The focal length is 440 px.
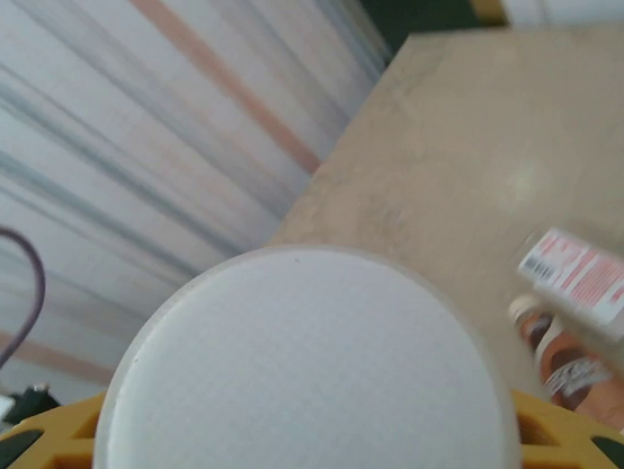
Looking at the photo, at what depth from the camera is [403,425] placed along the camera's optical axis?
5.6cm

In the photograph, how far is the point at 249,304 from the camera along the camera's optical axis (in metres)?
0.065

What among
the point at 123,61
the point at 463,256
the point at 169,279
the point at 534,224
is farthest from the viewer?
the point at 169,279

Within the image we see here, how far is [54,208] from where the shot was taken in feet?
2.101

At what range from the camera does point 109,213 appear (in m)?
0.687

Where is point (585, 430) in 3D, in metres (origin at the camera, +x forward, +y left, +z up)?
(0.066, -0.041, -0.029)

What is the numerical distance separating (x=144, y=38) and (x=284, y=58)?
237mm

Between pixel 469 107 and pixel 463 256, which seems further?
pixel 469 107

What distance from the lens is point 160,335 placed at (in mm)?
63

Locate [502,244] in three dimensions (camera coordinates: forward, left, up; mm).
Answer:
(504, -218, -11)

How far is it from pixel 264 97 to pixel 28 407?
68.4cm

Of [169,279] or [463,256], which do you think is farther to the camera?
[169,279]

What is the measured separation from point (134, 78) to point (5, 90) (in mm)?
164

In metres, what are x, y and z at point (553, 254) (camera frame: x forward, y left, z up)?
(0.415, -0.228, -0.019)

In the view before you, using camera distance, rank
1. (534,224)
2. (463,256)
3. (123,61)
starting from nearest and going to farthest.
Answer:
(534,224) → (463,256) → (123,61)

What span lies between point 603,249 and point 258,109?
0.561m

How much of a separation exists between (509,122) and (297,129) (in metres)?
0.383

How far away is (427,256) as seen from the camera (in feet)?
1.836

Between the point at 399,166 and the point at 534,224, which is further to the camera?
the point at 399,166

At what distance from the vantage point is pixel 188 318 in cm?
6.4

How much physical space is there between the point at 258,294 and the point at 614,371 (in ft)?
1.270

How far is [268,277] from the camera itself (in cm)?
6.8

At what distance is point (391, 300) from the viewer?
66mm
